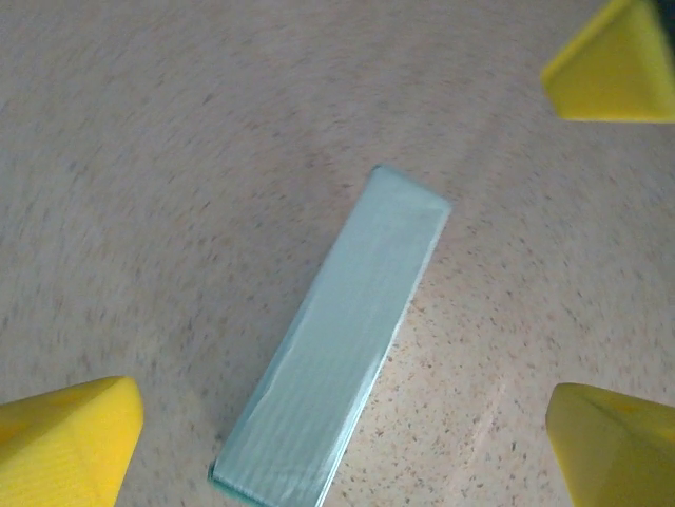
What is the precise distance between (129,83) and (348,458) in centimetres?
31.1

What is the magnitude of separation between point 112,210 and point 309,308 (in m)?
0.184

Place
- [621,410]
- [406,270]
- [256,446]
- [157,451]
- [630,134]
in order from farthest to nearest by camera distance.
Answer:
[630,134], [157,451], [406,270], [256,446], [621,410]

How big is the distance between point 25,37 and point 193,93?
0.134m

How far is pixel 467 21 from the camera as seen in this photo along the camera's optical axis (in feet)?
1.322

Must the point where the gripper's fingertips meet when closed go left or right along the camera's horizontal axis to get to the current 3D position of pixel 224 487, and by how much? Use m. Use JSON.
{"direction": "left", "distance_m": 0.041}

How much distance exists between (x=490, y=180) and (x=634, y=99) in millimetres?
224

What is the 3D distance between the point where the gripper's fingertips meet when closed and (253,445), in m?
0.071

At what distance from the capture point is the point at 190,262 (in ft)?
0.891

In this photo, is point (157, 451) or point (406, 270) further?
point (157, 451)

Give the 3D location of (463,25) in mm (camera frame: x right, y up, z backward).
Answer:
(124, 222, -399)

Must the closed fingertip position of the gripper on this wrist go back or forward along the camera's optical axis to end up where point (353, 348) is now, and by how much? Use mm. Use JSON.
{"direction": "forward", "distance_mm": 71}

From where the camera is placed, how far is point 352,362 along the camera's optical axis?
162 mm

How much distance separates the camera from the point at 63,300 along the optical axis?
0.250 metres

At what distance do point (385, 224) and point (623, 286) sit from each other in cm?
24.6

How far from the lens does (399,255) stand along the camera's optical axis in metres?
0.183

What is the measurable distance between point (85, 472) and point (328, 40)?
0.370 m

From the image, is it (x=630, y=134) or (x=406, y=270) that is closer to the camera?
(x=406, y=270)

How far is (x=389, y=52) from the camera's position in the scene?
0.370m

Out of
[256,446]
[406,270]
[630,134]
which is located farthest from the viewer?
[630,134]

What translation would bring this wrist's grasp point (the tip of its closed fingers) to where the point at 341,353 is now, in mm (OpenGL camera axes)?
(0, -5, -70)

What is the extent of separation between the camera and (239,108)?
321 millimetres

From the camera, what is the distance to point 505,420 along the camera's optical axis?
268 mm

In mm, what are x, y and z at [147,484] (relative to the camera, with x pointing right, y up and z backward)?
(-105, -127, -223)

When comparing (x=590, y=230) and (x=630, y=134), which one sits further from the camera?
(x=630, y=134)

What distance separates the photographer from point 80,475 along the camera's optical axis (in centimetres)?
7.4

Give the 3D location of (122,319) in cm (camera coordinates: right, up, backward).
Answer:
(-13.3, -4.1, -25.2)
